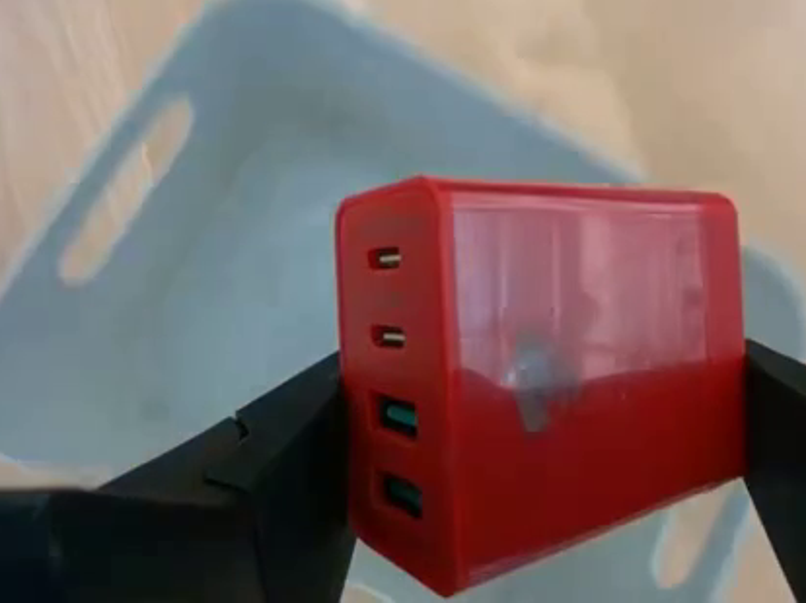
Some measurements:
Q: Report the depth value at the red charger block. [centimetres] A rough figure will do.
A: Approximately 8 cm.
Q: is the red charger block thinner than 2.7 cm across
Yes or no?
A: No.
